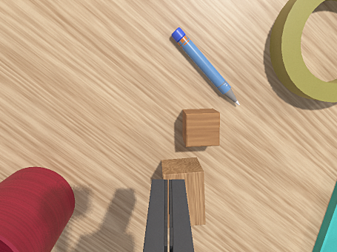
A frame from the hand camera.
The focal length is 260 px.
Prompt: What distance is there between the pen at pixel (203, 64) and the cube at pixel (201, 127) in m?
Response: 0.059 m

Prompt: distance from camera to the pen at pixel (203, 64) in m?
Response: 0.240 m

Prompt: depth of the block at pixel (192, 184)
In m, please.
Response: 0.231 m

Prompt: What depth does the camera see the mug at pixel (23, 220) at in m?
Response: 0.187 m

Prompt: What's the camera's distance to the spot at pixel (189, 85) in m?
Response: 0.254 m

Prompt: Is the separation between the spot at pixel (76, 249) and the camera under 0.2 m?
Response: no

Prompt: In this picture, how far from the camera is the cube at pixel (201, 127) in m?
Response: 0.231 m

